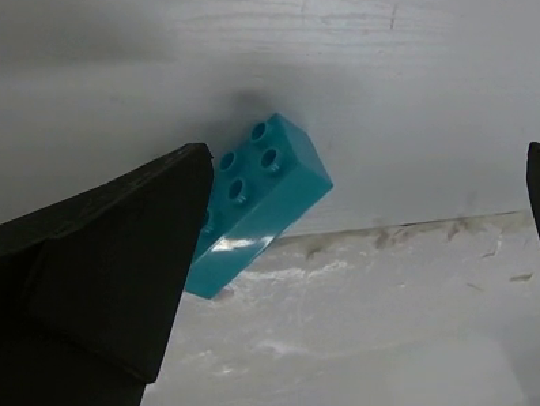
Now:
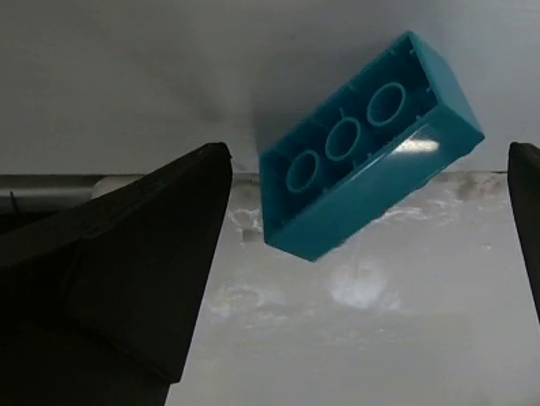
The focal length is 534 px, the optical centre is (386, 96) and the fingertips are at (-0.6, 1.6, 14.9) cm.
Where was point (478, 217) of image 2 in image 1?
[392, 262]
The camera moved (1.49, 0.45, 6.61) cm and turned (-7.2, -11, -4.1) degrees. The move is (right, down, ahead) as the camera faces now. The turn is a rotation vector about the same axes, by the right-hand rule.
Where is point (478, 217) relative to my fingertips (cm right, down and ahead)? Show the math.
Match in image 1: (392, 262)
Lens distortion: small
Corrected for the turn = (392, 262) rotated by (7.2, 11, 4.1) degrees = (485, 197)
Shift in y = 197 - 217 = -20 px
Pixels from centre = 197 - 96 = 101 px
Depth = (focal length · move down - pixels from centre · move ahead) / shift = (534 · 0.45 - 101 · 6.61) / (-20) = (240.3 - 667.61) / (-20) = -427.31 / (-20) = 21.4 cm
Right of the camera = (x - centre x) · depth / focal length = (478 - 386) · 21.4 / 534 = 3.7 cm
Down from the camera = (y - centre y) · depth / focal length = (217 - 96) · 21.4 / 534 = 4.8 cm
Offset = (right, down, depth) - fingertips = (3.7, 4.8, 21.4) - (-0.6, 1.6, 14.9) = (4.3, 3.2, 6.5) cm
Between the fingers? no
